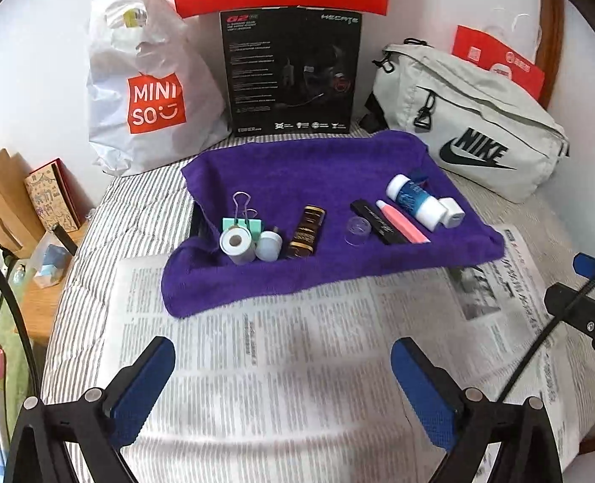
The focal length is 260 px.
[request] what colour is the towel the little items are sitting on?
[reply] the towel is purple.
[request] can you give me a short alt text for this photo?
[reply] two gripper arms reach over a newspaper-covered surface with small items laid out on a cloth and bags and a box behind them.
[request] What distance separates the white tape roll at <237, 245> from the camera?
[reply] ~9.3 inches
[request] Straight-line distance, the blue-white bottle at <414, 197> to the white tape roll at <237, 245>?
[reply] ~8.1 inches
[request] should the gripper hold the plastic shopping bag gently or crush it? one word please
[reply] gently
[request] Quick one: depth of the black headset box at <291, 68>?
[reply] ~13.5 inches
[request] Next, the distance between the black headset box at <291, 68> and the purple towel at <308, 174>.
[reply] ~7.1 inches
